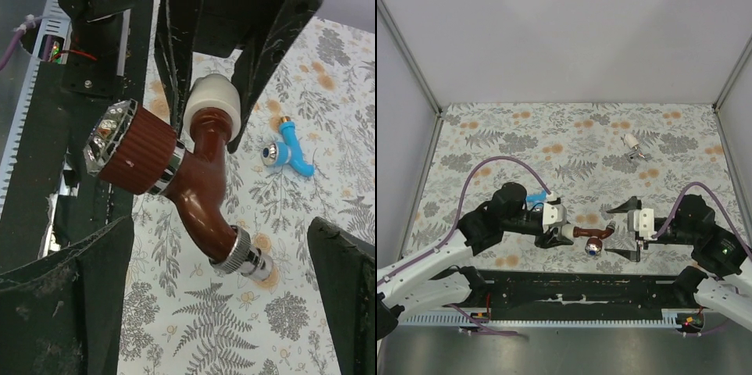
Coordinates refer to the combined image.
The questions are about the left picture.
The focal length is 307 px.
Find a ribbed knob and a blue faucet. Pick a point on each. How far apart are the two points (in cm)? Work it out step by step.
Ribbed knob: pixel (136, 149), depth ≈ 12.5 cm
Blue faucet: pixel (288, 152), depth ≈ 47.1 cm
Offset in the image plane ≈ 14.0 cm
Depth offset = 47.1 − 12.5 = 34.6 cm
Total distance = √(offset in the image plane² + depth offset²) = √(14.0² + 34.6²) = 37.3 cm
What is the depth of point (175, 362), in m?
0.334
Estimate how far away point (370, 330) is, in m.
0.089
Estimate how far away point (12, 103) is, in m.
0.401
